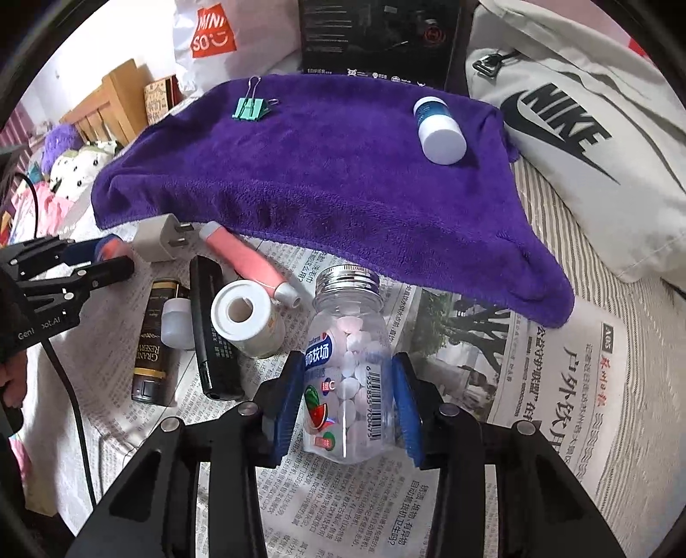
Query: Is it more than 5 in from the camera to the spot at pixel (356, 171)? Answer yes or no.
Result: yes
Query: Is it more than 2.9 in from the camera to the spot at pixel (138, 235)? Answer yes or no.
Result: yes
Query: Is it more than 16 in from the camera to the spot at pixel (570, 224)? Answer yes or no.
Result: no
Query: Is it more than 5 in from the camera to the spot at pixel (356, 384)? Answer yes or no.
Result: no
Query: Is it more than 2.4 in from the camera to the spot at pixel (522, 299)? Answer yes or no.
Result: yes
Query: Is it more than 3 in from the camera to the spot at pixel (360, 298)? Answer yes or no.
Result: yes
